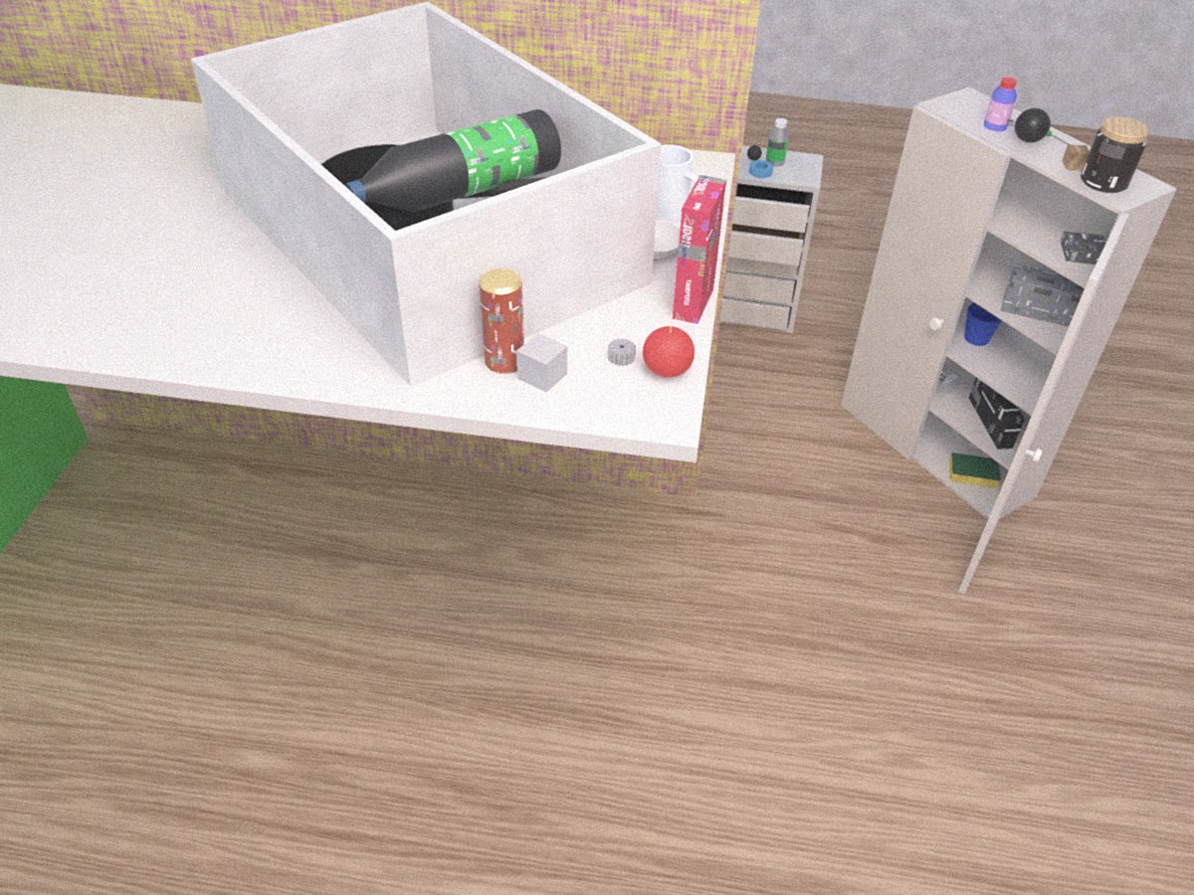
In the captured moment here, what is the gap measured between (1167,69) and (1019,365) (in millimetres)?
2176

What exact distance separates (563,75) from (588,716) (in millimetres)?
1222

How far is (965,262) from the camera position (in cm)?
221.7

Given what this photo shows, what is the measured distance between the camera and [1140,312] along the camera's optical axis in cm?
310.0

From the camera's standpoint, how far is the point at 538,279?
1355mm

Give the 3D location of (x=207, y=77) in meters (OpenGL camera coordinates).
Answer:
(-0.561, 0.534, -1.484)

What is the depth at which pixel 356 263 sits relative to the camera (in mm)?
1297

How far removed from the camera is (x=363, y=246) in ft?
4.107

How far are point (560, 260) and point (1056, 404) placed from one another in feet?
4.530

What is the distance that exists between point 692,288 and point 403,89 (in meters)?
0.694

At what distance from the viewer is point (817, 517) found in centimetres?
246.3

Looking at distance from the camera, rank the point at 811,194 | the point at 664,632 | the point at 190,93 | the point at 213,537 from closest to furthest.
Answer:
1. the point at 190,93
2. the point at 664,632
3. the point at 213,537
4. the point at 811,194

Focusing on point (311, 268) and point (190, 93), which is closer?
point (311, 268)

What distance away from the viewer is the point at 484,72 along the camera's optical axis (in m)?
1.615

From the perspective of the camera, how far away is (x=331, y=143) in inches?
67.65

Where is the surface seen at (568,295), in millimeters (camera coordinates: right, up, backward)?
(-39, 208, -1408)

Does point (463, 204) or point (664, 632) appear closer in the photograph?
point (463, 204)
